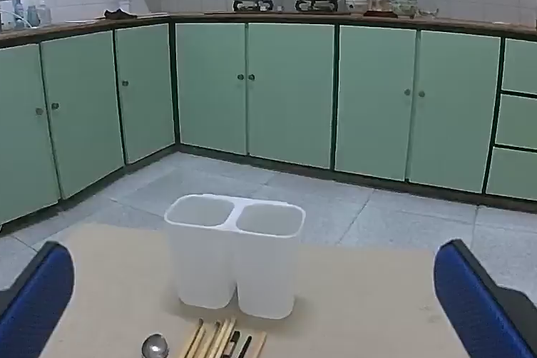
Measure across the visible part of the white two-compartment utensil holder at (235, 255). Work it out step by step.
Real size: about 14.1 cm
Edge pixels: (169, 248), (295, 263)
Size in the image = sqrt((295 - 169)^2 + (263 - 248)^2) = 127 px
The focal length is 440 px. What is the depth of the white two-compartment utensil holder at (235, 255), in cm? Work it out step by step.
Depth = focal length * real size / size in the image = 440 * 14.1 / 127 = 48.9 cm
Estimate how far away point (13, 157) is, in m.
1.542
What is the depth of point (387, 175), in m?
1.936
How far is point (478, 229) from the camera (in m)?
1.561
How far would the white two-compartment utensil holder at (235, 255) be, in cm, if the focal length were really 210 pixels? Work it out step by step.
Depth = focal length * real size / size in the image = 210 * 14.1 / 127 = 23.3 cm
